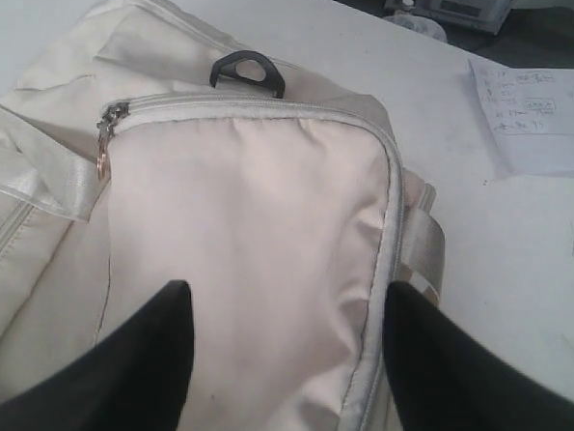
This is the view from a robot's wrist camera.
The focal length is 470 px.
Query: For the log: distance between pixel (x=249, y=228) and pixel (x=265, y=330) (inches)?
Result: Approximately 2.1 in.
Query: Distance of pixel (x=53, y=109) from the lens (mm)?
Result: That's 332 mm.
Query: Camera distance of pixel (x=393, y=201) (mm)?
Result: The depth is 227 mm.
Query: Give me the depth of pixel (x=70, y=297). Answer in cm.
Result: It's about 32.5 cm away.
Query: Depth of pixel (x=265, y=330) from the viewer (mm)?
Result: The camera is 253 mm from pixel (x=265, y=330).
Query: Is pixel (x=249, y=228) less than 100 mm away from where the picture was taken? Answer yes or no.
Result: No
